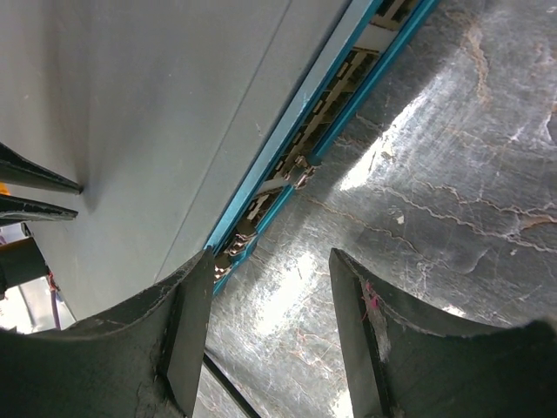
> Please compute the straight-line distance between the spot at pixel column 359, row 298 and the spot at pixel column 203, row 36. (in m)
Just about 0.102 m.
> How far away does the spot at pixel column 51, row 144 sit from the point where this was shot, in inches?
Estimated at 9.8 in.
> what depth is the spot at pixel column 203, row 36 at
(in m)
About 0.119 m.
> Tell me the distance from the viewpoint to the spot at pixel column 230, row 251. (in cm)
The camera is 15.4 cm from the spot at pixel column 230, row 251.
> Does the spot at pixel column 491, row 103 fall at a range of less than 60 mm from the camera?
nope
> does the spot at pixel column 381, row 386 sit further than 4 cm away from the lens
yep
